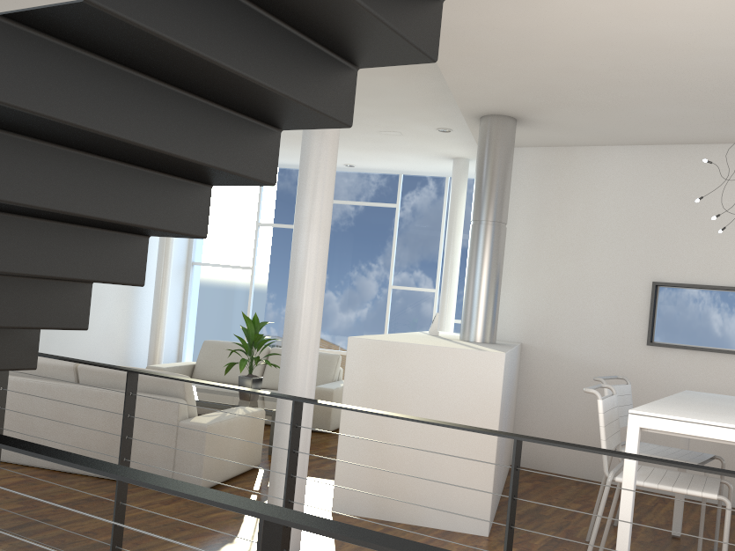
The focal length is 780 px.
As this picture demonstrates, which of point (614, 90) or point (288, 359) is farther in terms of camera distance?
point (614, 90)

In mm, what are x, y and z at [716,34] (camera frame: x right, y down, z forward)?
(1383, -952, 3109)

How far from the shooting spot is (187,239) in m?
8.73

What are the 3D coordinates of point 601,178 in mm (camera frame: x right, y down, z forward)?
(1549, -643, 5173)

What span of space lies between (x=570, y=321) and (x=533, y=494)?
126 cm

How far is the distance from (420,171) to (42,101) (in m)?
6.49

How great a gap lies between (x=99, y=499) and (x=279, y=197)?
5390mm

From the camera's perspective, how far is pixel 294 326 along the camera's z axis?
3054 mm

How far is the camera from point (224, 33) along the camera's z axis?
172 centimetres

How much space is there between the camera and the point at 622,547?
264 centimetres

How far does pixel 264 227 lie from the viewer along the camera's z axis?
8.62 meters

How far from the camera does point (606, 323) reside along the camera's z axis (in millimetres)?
5075

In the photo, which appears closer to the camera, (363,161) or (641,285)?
(641,285)

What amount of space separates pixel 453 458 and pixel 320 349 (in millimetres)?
4856

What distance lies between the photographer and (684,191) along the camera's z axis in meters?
4.91

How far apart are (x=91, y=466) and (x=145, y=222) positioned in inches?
43.0

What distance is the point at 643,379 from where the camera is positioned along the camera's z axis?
4.94 metres

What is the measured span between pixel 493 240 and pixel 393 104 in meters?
1.40

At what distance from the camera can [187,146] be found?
1.99 metres

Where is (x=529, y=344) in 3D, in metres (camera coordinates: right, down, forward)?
(1.11, 0.47, 5.32)

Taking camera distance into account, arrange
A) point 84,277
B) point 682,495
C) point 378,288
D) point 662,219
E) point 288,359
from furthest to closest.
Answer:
point 378,288 → point 662,219 → point 682,495 → point 288,359 → point 84,277

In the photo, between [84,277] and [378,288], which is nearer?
[84,277]

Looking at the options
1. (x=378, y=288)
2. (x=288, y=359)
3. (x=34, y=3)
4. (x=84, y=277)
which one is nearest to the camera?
(x=84, y=277)
